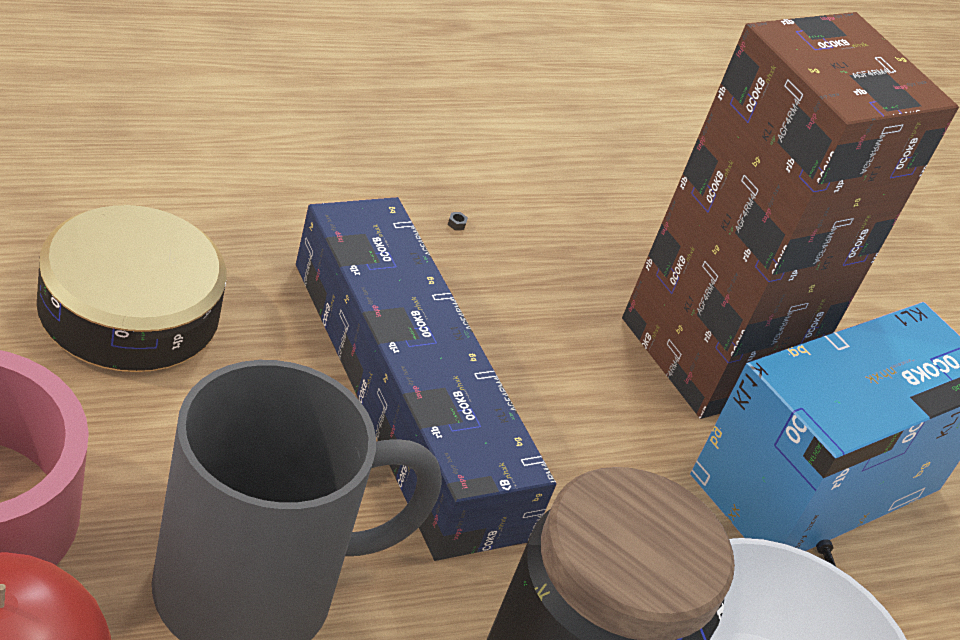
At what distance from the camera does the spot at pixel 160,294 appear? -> approx. 688 mm
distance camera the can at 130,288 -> approx. 686 mm
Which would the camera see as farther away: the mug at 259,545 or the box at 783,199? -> the box
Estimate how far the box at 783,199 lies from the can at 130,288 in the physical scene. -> approx. 298 mm
